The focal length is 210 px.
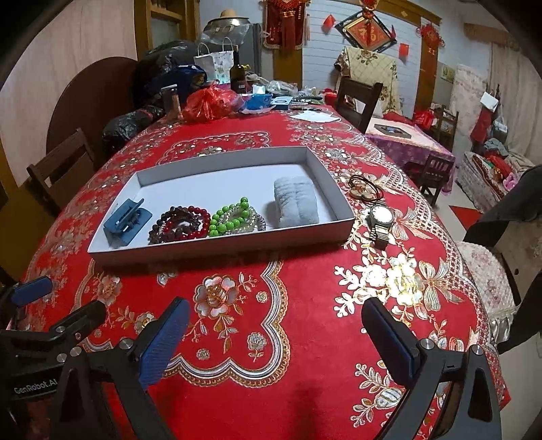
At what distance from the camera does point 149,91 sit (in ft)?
2.166

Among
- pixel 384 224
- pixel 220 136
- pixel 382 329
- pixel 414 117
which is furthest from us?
pixel 414 117

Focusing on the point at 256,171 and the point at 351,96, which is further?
the point at 351,96

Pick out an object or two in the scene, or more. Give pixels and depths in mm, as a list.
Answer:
- worktop (305, 288): 201 mm

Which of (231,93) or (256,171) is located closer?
(256,171)

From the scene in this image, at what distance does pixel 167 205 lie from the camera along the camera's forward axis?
300 millimetres

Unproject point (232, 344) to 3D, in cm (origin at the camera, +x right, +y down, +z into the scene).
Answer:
(-3.5, 8.9, 16.4)

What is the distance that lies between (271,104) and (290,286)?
2.613ft

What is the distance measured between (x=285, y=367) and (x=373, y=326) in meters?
0.091

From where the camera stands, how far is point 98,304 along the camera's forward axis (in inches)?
4.22

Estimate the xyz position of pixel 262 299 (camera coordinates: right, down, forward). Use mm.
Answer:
(-9, 55, 194)

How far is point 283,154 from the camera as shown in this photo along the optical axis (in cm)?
36.2

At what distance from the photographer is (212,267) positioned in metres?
0.221

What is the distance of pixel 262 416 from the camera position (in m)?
0.120

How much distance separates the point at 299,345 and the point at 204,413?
103 mm

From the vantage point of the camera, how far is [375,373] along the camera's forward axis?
0.137m

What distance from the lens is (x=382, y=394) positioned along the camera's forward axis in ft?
0.402

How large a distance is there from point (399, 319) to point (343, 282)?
7.1 centimetres
